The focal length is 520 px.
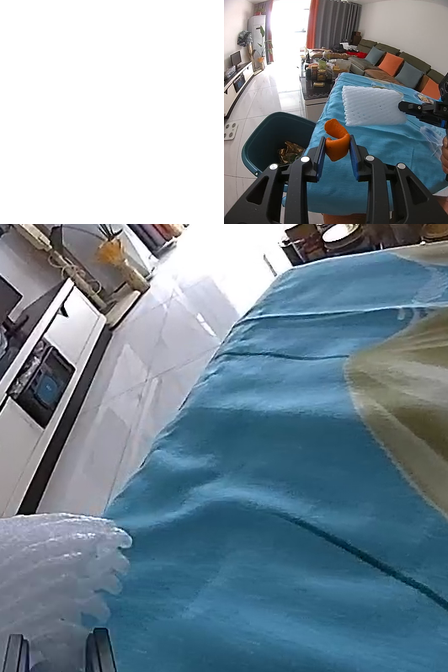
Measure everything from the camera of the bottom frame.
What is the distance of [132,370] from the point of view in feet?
7.307

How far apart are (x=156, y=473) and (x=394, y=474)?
0.124m

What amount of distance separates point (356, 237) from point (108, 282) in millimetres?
2359

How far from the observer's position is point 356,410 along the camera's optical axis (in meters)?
0.214

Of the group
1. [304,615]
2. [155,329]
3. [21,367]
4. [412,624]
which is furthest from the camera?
[155,329]

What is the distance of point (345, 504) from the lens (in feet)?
0.609

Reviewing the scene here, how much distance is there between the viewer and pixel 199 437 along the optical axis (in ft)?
0.859

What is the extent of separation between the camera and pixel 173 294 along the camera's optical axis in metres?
2.601

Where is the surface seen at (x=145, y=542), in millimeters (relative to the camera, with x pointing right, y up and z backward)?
(-35, -42, -227)

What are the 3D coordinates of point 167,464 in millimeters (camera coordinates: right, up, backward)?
(-28, -8, -261)

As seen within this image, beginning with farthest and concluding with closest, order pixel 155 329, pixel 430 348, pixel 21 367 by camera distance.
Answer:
pixel 155 329, pixel 21 367, pixel 430 348

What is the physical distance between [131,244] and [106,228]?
19.1 cm

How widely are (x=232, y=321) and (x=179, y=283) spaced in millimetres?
794

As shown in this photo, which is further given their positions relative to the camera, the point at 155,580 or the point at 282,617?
the point at 155,580

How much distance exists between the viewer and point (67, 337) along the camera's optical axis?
91.71 inches

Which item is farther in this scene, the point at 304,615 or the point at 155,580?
the point at 155,580

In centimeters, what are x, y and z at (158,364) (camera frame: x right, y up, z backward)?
(-25.8, 34.1, -211.6)

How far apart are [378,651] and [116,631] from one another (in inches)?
4.27

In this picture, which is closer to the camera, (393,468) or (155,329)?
(393,468)

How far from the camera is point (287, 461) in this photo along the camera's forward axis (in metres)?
0.216

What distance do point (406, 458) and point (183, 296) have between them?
246.5cm

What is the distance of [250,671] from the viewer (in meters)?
0.156

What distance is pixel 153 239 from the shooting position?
3174 millimetres
